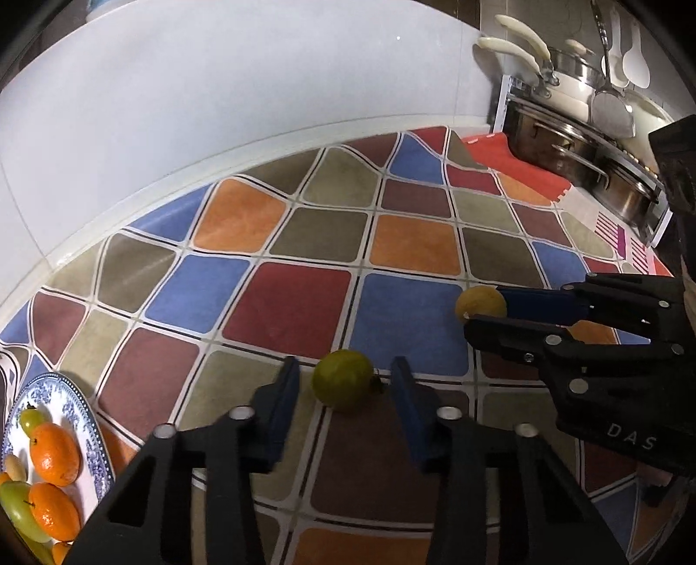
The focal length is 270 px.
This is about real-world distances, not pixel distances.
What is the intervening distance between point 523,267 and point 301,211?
199mm

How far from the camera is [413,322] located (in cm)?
15.1

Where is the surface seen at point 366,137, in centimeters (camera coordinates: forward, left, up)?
(26.2, -2.4, 17.8)

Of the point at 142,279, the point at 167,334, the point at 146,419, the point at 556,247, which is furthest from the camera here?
the point at 556,247

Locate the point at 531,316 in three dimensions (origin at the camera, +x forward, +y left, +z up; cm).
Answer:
(11.8, -10.0, -1.1)

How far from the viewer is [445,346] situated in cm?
14.0

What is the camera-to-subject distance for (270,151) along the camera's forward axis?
223mm

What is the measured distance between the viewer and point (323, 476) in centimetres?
9.7

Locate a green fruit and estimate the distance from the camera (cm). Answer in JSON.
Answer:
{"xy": [343, 380], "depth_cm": 10.7}

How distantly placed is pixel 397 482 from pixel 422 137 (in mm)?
356

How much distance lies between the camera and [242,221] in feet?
0.699

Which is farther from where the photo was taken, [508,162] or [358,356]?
[508,162]

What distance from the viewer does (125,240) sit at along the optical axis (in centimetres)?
16.1

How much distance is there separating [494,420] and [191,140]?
11.73 inches

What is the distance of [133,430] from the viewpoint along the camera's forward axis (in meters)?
0.101

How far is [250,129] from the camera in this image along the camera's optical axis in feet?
0.672

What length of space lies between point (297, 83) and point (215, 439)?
0.283 metres

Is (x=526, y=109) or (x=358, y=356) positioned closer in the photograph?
(x=358, y=356)
